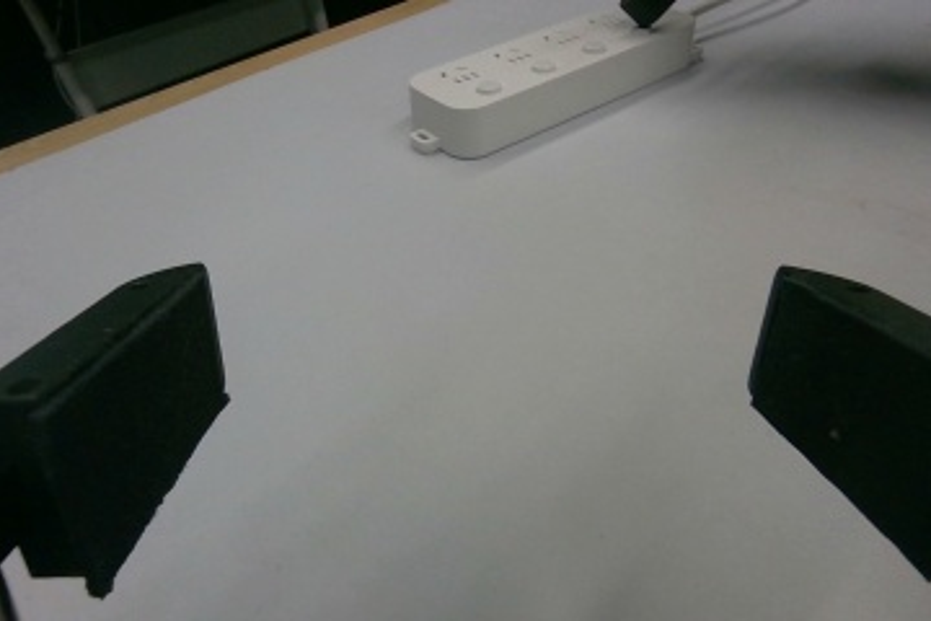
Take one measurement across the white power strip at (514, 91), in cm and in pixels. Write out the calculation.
Actual size ≈ 20.3 cm
Opposite edges: (411, 128), (692, 29)
Size in pixels = √((692 - 411)² + (128 - 29)²) = 298 px
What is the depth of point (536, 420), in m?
0.200
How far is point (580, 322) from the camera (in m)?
0.232
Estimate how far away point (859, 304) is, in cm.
7.7
